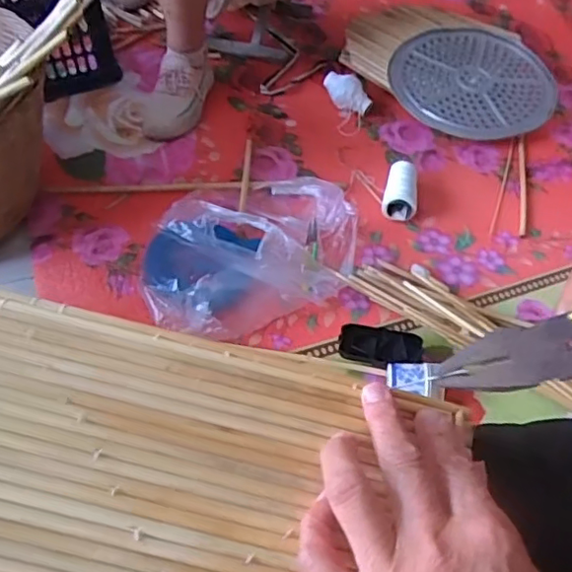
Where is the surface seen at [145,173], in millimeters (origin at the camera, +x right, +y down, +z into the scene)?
(-232, -187, 969)

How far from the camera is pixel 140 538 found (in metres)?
0.261

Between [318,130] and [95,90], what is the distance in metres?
0.425

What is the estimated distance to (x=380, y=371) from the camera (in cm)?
75.7

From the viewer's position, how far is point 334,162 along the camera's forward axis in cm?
102.1

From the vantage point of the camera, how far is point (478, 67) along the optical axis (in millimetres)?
1155

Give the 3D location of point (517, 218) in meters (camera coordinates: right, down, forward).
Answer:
(0.379, -0.111, 0.960)

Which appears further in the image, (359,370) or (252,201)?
(252,201)

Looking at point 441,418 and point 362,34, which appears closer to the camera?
point 441,418

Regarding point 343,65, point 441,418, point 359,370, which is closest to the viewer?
point 441,418

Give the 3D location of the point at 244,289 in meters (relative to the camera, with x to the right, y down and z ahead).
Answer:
(-0.058, 0.005, 0.805)

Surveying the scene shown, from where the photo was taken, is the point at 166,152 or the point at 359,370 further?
the point at 166,152

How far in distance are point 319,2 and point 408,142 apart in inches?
21.58

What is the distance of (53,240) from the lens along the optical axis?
0.875 m

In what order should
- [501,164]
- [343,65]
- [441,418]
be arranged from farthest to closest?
[343,65] → [501,164] → [441,418]

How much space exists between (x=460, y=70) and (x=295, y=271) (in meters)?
0.649

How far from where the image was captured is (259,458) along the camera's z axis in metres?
0.293

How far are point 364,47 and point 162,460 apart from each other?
1.081 meters

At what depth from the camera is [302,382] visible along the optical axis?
0.319m

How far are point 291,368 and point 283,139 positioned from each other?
0.803 m

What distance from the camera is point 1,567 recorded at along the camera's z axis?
24.6 cm

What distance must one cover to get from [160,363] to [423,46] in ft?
3.507

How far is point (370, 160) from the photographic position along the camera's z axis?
1.028 meters
